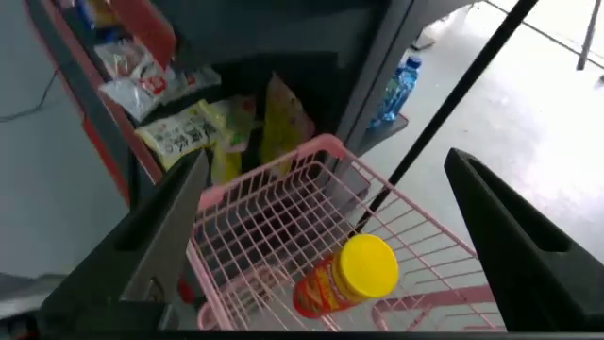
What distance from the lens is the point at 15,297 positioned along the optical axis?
670mm

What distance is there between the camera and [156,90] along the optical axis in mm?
738

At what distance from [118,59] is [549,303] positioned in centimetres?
97.7

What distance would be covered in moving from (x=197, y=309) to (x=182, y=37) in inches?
34.73

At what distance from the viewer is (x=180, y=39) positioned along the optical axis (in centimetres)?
29.3

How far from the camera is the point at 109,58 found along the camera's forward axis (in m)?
0.811

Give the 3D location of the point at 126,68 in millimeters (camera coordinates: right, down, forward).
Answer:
(-460, -269, 808)

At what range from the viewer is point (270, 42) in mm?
358

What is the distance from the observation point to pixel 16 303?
0.662 m

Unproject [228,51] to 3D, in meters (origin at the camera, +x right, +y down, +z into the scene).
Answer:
(-0.076, -0.126, 0.326)

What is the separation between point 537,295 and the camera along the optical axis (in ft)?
0.242

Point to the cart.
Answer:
(274, 184)

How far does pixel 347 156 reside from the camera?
0.535m
